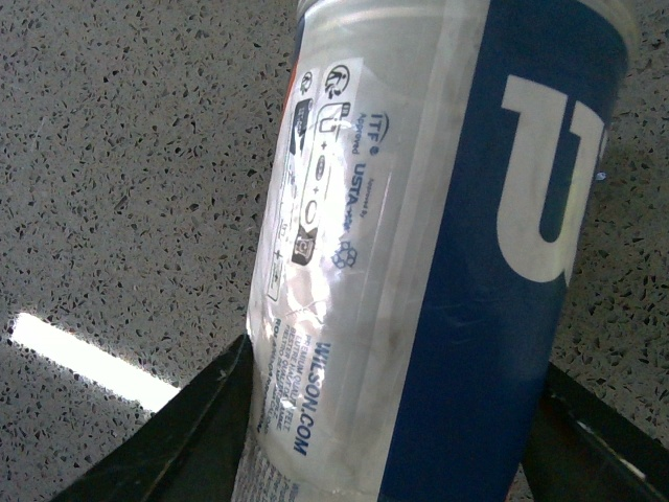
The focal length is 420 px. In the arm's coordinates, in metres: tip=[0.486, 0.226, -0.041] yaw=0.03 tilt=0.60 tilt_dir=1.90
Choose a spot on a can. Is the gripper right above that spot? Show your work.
Can: pixel (442, 138)
Going straight down, the gripper lands at: (367, 349)
Offset right in the picture ≈ 0.015 m
Offset up in the picture ≈ 0.041 m
Picture right, in the arm's axes = (cos(yaw), sin(yaw)) = (cos(0.03), sin(0.03)) = (1.000, 0.030)
Picture up, in the arm's axes = (-sin(yaw), cos(yaw)) = (-0.030, 1.000)
Move = offset right * picture right + offset up * picture up = 0.015 * (1.000, 0.030) + 0.041 * (-0.030, 1.000) = (0.014, 0.041) m
Goal = tip + move = (0.486, 0.226) + (0.014, 0.041) = (0.500, 0.267) m
Length of the move = sqrt(0.014^2 + 0.041^2) = 0.043 m
Lined up (within 0.02 m)? 0.043 >= 0.02, so no
